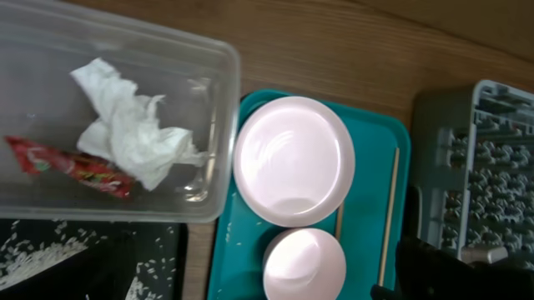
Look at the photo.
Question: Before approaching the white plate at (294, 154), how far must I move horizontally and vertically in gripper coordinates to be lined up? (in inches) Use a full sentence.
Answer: It's 1.5 inches right and 4.3 inches down in the gripper's frame.

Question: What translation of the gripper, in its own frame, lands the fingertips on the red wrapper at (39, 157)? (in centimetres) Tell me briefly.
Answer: Shift 24.8 centimetres left, 6.3 centimetres down and 18.7 centimetres forward.

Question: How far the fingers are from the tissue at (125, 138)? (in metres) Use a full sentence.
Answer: The gap between the jaw tips and the tissue at (125, 138) is about 0.257 metres.

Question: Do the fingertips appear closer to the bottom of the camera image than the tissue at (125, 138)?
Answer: Yep.

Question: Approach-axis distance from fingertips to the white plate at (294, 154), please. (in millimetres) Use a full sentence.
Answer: Depth-wise, along the approach, the white plate at (294, 154) lies in front of the fingers by 290 millimetres.

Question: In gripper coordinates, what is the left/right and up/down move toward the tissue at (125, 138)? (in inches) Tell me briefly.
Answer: Go 6.1 inches left and 1.8 inches down.

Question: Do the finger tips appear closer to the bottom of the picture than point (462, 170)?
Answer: Yep.

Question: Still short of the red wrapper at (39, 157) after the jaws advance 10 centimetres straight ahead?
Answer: yep

